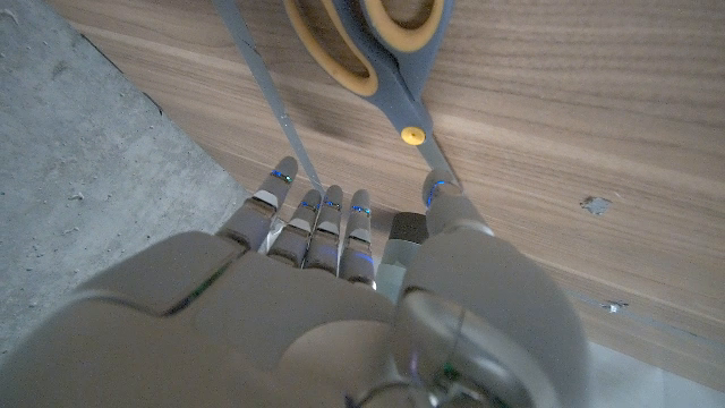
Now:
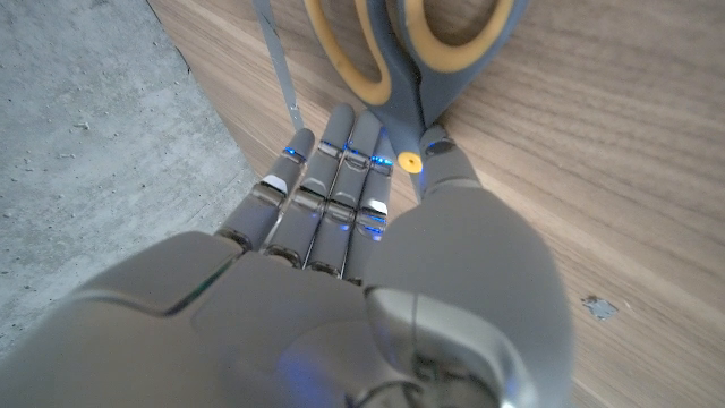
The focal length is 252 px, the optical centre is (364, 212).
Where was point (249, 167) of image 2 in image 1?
[240, 187]
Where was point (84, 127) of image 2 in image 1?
[78, 198]
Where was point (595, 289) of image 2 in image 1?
[589, 191]
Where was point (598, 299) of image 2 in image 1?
[593, 198]
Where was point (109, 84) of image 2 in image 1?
[90, 148]
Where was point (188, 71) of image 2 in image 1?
[160, 112]
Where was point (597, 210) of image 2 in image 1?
[579, 124]
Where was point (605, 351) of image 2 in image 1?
[607, 241]
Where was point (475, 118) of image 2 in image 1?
[463, 78]
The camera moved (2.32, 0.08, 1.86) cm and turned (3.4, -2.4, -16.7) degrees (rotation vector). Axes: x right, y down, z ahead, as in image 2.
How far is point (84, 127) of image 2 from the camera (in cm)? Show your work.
Same point in image 1: (78, 198)
Lens distortion: small
Without the rotation = (78, 198) rotated by (-3.4, 2.4, 16.7) degrees = (117, 137)
Shift in x = 117 - 84 = 33 px
Pixels from centre = 117 - 364 = -247 px
Depth = (focal length × move right - pixels from centre × move ahead) / shift = (252 × 2.32 - (-247) × 1.86) / 33 = (584.64 - (-459.42)) / 33 = 1044.06 / 33 = 31.6 cm
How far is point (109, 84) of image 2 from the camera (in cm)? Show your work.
Same point in image 1: (90, 148)
Lens distortion: small, but non-square pixels can throw off triangulation
Depth by eye ≈ 30.9 cm
